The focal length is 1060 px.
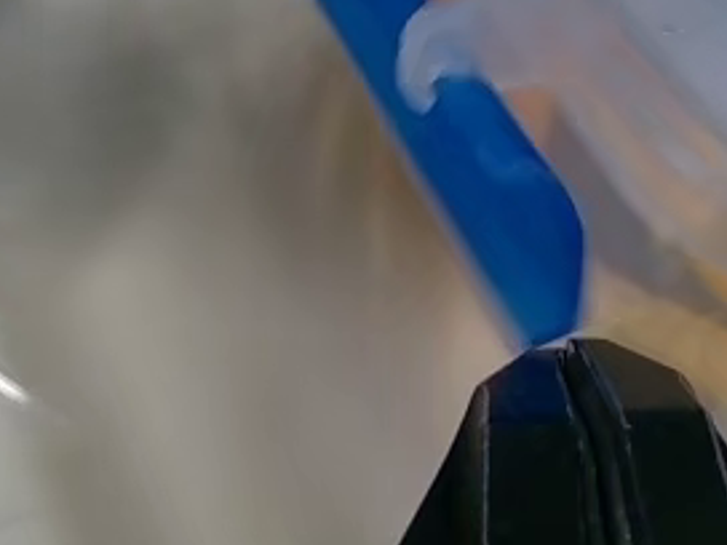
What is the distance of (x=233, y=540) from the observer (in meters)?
0.166

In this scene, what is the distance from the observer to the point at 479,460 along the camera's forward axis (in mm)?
70

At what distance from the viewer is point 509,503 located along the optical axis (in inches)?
2.60

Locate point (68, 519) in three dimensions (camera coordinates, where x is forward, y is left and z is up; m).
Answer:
(0.170, 0.045, -0.038)

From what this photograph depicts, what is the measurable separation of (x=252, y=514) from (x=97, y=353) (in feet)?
0.149

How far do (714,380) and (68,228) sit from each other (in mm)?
154

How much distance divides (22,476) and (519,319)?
0.337 ft

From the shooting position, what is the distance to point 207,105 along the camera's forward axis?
249 mm

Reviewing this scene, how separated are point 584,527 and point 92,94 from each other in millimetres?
210

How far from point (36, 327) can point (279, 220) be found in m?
0.051

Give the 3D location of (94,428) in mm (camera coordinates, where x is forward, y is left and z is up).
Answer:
(183, 44, -26)

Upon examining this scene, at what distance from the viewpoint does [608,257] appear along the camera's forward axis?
0.100m

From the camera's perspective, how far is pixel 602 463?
69 millimetres

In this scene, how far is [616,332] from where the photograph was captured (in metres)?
0.101

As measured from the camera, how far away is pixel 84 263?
0.212 m

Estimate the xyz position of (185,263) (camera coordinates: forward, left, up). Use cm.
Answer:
(21.2, 3.4, 0.2)

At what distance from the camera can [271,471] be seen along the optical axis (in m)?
0.176

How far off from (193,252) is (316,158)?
0.037 metres
